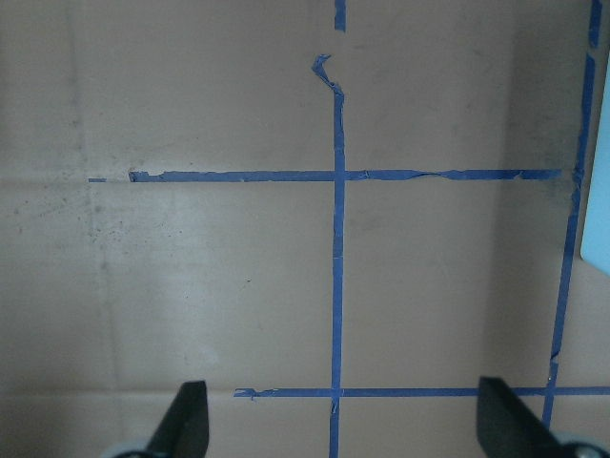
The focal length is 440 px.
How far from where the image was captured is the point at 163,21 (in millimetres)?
410

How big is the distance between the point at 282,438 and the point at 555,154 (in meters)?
0.424

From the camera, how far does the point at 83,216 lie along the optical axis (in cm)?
45.1

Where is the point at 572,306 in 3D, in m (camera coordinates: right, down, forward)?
(0.280, 0.086, 0.470)

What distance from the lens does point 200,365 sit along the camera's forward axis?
0.487 metres

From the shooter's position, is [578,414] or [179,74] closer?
[179,74]

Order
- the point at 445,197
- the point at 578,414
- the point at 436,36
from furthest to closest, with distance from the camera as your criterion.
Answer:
the point at 578,414 → the point at 445,197 → the point at 436,36

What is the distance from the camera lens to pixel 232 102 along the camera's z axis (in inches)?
16.77

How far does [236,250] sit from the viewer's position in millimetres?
458

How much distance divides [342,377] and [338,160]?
23.9 cm

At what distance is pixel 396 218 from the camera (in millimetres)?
450

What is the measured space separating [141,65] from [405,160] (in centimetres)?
27.1

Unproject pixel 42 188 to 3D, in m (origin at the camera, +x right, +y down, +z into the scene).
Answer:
(-0.272, -0.038, 0.445)

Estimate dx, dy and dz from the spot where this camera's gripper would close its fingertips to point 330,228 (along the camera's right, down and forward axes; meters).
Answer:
(0.009, -0.057, 0.293)

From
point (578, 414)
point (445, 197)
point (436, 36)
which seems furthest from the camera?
point (578, 414)

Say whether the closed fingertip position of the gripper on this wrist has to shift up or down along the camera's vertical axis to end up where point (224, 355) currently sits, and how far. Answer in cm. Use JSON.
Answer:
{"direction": "down", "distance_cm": 8.2}

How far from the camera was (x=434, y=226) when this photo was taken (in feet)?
1.482

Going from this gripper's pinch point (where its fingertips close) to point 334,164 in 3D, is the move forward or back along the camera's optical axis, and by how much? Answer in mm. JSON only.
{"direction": "forward", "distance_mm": 279}

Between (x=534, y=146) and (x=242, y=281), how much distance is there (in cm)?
32.5

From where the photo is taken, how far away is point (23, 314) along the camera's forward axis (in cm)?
47.5

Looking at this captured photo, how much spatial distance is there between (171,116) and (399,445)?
439mm

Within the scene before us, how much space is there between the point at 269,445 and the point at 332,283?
8.25 inches

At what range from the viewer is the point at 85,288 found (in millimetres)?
468

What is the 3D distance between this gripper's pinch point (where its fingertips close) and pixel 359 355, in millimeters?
337

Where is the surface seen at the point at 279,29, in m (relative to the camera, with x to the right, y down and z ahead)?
(-0.029, -0.184, 0.411)

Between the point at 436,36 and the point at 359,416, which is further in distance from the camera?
the point at 359,416
